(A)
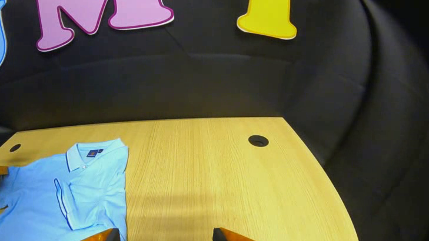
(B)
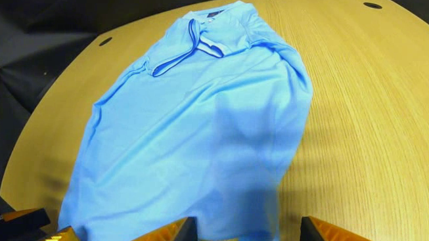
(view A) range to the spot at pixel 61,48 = 33.8 cm
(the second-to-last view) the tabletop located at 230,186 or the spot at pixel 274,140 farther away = the spot at pixel 274,140
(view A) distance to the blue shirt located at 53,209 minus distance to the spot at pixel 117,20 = -11.3 cm
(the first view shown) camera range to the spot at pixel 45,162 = 36.0 cm
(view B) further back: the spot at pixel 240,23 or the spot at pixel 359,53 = the spot at pixel 240,23
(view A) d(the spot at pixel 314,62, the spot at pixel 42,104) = 88.9 cm
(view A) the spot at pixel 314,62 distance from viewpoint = 49.9 cm
